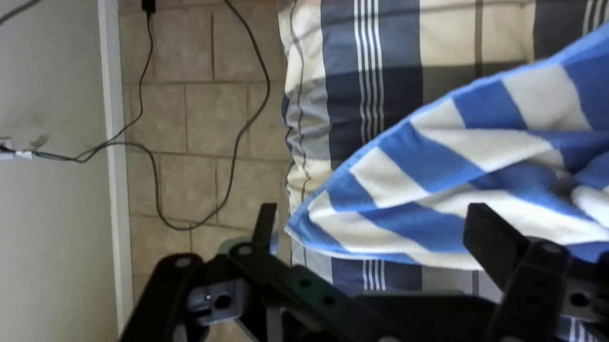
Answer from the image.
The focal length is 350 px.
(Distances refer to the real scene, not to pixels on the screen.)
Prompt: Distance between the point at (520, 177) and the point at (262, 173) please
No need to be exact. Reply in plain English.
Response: The direct distance between the point at (520, 177) and the point at (262, 173) works out to 111 centimetres.

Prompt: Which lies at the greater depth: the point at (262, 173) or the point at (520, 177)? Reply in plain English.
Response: Of the point at (262, 173) and the point at (520, 177), the one sitting further away is the point at (262, 173).

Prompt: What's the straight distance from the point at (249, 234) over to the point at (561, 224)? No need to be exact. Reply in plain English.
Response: The real-world distance between the point at (249, 234) and the point at (561, 224) is approximately 130 centimetres.

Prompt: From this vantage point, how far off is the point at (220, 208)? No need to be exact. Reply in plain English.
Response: Looking through the camera, the point at (220, 208) is about 160 centimetres away.

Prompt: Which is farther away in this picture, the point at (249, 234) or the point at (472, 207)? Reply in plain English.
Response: Between the point at (249, 234) and the point at (472, 207), the more distant from the lens is the point at (249, 234).

